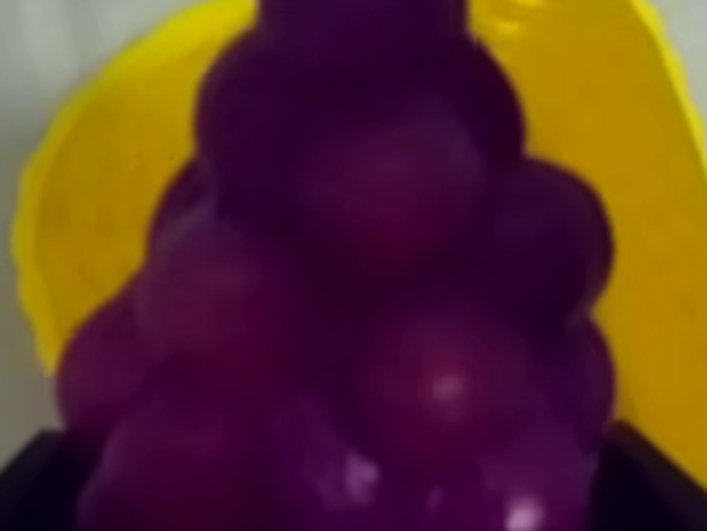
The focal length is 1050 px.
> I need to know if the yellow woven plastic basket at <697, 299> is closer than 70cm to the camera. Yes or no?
yes
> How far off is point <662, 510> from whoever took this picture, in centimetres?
about 10cm
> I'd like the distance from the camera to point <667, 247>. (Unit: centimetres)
about 30cm
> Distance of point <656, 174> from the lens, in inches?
about 12in
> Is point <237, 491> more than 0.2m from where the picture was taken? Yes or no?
no
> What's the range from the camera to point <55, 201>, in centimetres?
about 30cm
